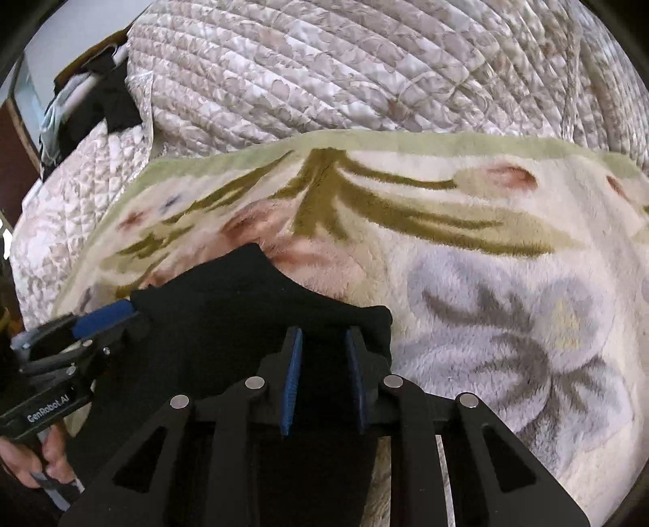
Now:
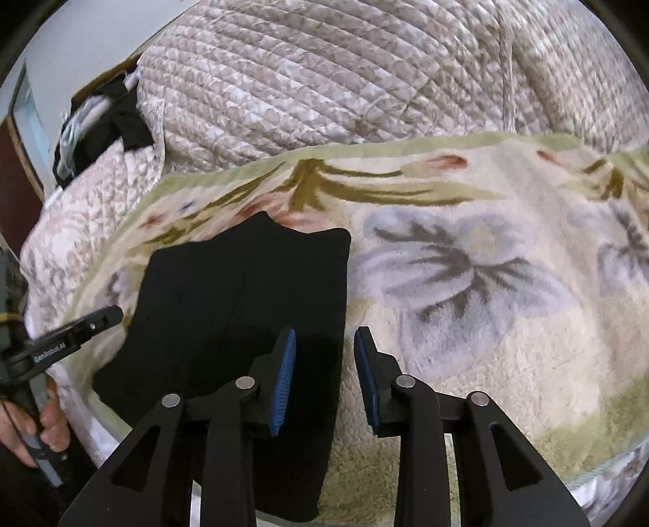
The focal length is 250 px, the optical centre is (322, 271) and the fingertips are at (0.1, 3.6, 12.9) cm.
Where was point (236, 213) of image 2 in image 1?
[223, 225]
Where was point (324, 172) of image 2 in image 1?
[346, 171]
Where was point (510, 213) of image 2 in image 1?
[592, 277]
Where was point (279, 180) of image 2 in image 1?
[283, 179]
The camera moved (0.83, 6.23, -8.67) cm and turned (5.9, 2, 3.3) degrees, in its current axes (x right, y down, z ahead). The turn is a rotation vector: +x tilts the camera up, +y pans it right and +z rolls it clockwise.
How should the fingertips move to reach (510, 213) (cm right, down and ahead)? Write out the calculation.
Match in image 1: (592, 277)
Lens distortion: too large to triangulate
Depth by eye ~ 19.4 cm
Right of the camera ~ 18.9 cm
Down from the camera ~ -5.9 cm
From the fingertips = (right, down, depth) - fingertips = (18.9, -5.9, 19.4) - (0.1, 3.6, 12.9) = (18.8, -9.5, 6.5) cm
Between the fingers? no
